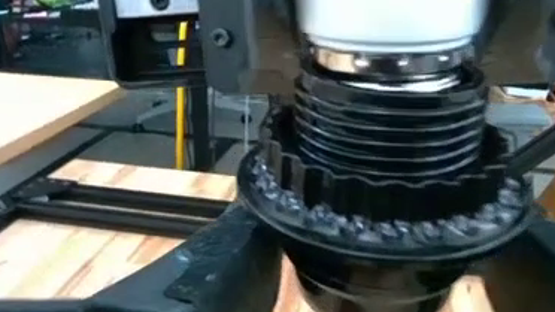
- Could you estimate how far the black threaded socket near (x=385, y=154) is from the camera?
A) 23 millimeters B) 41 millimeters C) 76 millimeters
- C
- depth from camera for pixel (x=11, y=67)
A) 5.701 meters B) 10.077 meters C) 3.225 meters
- C
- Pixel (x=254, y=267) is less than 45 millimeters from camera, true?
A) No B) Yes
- A
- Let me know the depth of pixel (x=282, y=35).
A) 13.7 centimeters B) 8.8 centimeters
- A
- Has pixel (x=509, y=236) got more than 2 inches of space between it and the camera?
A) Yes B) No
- A
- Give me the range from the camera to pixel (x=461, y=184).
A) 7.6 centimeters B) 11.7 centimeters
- A
